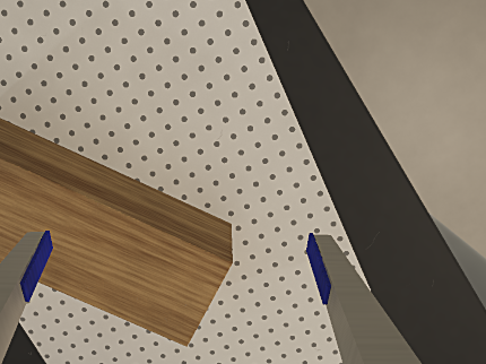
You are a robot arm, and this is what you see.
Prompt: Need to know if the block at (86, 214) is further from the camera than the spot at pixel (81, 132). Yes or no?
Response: No

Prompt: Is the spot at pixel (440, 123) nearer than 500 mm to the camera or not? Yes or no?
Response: No

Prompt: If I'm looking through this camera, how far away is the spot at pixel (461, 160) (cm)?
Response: About 106.2 cm

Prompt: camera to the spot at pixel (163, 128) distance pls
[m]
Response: About 0.262 m

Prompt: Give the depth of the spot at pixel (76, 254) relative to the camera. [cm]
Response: About 22.6 cm

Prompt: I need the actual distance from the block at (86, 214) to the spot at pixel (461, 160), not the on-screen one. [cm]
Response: About 102.3 cm

